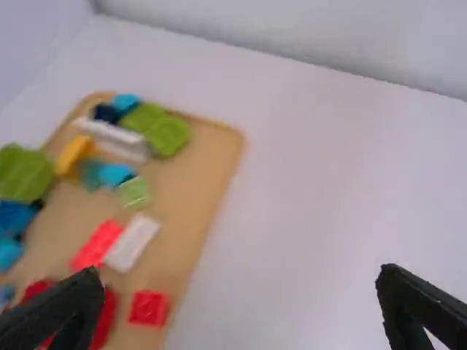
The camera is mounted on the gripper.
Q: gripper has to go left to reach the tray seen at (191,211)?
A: Yes.
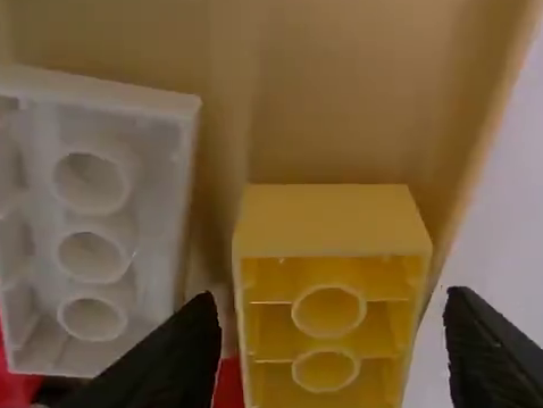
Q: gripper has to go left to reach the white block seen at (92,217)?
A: Yes.
